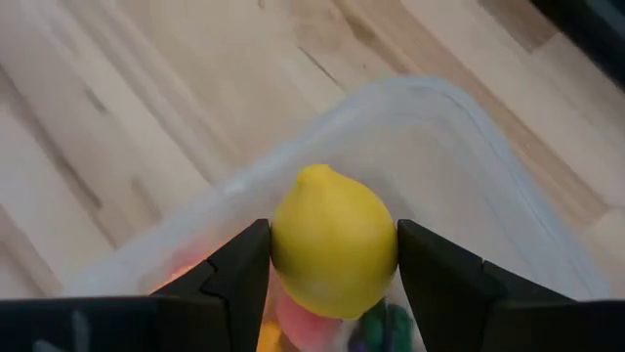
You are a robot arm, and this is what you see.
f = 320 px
Let's figure out how wide the lemon near [333, 225] is.
Answer:
about 4.1 centimeters
what is distance of the lemon near [333, 225] to the camera
Answer:
about 9.1 centimeters
